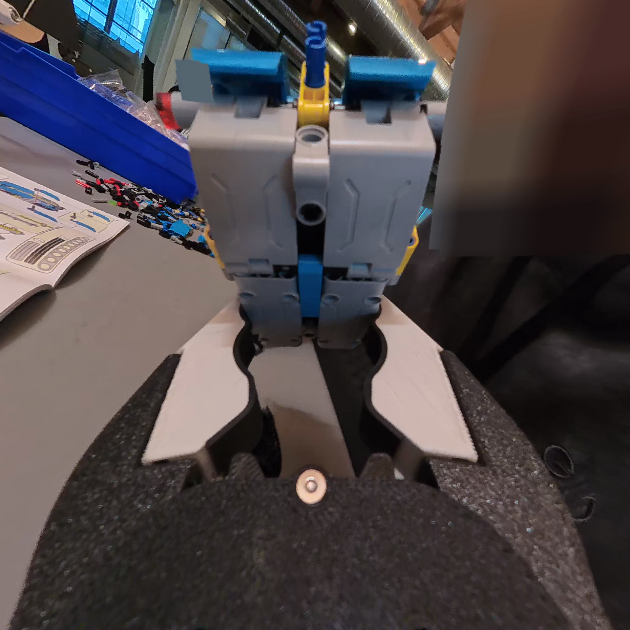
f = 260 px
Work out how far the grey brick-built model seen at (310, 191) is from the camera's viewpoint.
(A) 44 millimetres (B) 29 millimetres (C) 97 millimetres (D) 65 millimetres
(D)

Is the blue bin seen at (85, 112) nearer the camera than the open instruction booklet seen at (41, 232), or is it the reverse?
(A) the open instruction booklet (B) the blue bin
(A)

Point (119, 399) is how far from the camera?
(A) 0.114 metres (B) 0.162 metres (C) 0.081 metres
(B)

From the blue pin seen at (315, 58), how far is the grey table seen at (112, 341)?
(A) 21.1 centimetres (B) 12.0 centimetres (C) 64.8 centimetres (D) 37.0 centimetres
(A)

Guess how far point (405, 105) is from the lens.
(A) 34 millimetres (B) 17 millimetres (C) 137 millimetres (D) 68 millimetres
(D)

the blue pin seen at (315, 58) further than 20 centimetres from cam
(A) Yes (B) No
(B)

